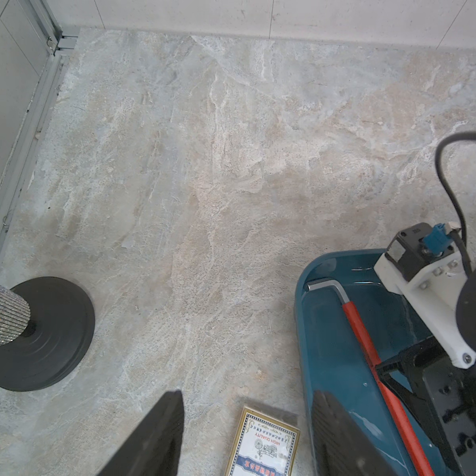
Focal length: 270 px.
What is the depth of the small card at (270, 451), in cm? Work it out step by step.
True size ≈ 5.7 cm
Edge pixels: (234, 441), (294, 458)
Size in the image = sqrt((294 - 234)^2 + (458 - 441)^2) = 62 px
Distance = focal length * true size / size in the image = 270 * 5.7 / 62 = 24.8 cm
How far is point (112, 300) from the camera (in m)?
0.304
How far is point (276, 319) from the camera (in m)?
0.309
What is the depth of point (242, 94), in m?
0.426
